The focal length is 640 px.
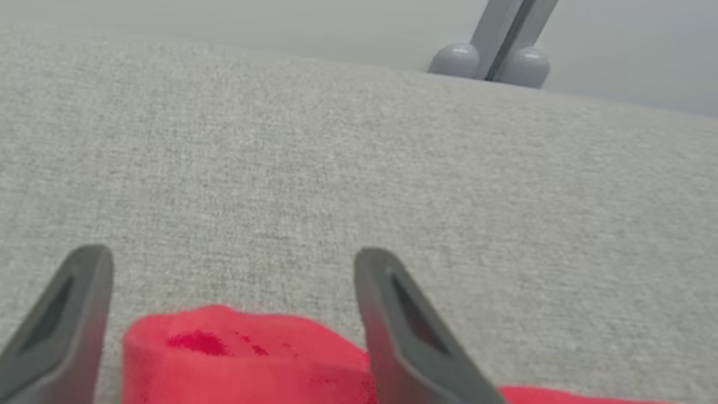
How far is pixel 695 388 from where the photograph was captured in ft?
0.544

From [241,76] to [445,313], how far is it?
0.129 m

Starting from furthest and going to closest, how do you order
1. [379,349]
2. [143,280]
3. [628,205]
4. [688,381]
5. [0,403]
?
1. [628,205]
2. [688,381]
3. [143,280]
4. [379,349]
5. [0,403]

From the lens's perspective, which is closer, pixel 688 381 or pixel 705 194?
pixel 688 381

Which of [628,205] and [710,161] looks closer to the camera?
[628,205]

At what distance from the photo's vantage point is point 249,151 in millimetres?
198

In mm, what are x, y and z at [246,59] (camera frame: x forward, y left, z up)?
(261, 46, 59)

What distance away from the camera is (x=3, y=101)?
0.188 metres

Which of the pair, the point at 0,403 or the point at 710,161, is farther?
the point at 710,161

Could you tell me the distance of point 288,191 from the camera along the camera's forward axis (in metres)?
0.186

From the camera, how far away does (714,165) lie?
0.269m

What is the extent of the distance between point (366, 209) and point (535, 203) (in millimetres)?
59

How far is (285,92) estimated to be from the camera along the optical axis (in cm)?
24.2

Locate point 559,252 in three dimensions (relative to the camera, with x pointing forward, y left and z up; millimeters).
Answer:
(194, -57, -15)

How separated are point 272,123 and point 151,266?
0.082 m

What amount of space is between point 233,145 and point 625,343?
0.400 feet

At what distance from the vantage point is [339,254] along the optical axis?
0.557 ft

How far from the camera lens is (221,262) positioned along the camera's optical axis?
0.514 feet

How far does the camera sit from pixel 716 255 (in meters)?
0.214

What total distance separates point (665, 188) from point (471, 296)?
0.360 ft

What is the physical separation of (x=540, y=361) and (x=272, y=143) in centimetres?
10.2

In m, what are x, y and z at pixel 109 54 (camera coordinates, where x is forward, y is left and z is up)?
(0.232, 0.094, 0.056)

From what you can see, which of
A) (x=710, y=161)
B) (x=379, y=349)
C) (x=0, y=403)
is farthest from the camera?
(x=710, y=161)
